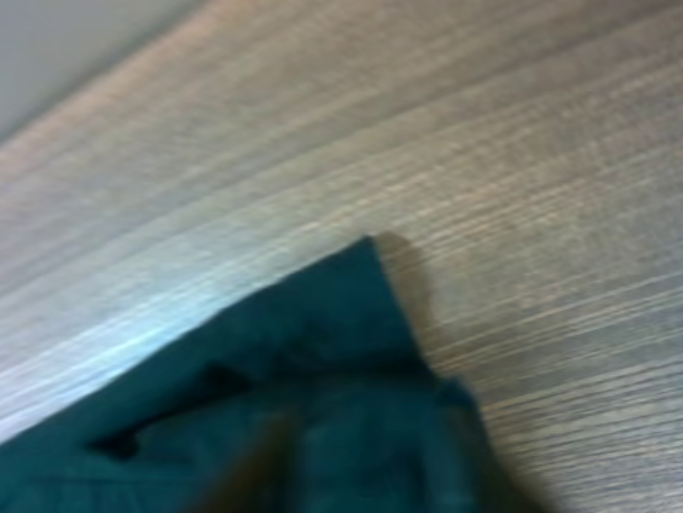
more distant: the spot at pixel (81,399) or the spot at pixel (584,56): spot at pixel (81,399)
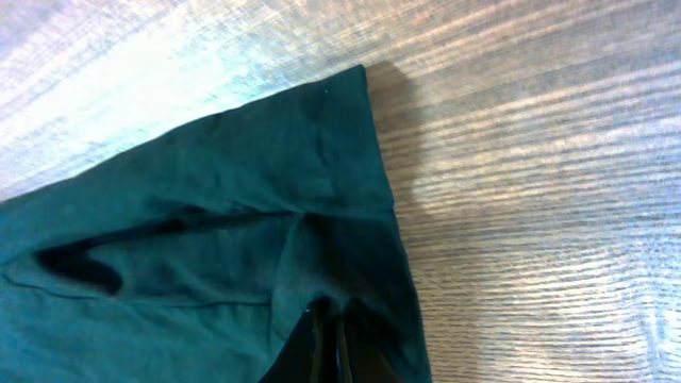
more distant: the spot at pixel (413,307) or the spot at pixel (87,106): spot at pixel (87,106)
